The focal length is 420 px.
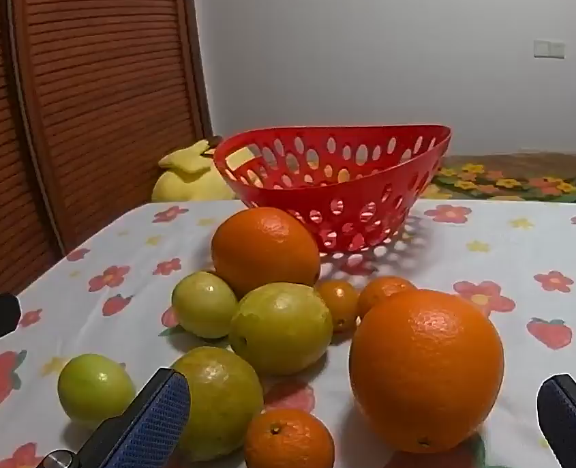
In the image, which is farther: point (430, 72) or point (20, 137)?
point (430, 72)

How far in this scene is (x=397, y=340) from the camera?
0.592 feet

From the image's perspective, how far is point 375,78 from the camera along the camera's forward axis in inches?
84.54

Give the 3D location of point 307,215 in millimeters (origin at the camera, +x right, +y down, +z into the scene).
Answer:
(17, -16, 362)

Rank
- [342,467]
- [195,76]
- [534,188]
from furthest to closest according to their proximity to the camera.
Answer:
1. [195,76]
2. [534,188]
3. [342,467]

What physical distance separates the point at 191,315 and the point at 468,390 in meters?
0.206

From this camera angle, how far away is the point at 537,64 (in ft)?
5.893

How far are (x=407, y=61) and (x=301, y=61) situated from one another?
0.589m

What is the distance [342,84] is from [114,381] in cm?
222.8

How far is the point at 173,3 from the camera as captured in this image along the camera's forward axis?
4.217 feet

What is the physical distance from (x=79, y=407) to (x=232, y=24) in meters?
2.450

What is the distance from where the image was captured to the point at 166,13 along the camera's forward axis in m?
1.260

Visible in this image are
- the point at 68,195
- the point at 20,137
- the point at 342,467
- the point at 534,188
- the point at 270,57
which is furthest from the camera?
the point at 270,57

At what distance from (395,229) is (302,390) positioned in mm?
208

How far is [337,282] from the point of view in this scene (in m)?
0.310

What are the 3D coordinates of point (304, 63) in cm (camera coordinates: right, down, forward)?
(6.5, -96.2, 223.9)

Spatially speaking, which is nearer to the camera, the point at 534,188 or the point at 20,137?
the point at 20,137

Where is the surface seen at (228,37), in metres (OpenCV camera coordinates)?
(-0.391, -1.163, 2.304)

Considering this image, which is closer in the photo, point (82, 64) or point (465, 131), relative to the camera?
point (82, 64)

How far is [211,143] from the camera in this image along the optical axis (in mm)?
1383

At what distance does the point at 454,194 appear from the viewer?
1.254 metres

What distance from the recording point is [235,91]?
2449 millimetres

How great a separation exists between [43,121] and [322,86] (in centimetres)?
170.3
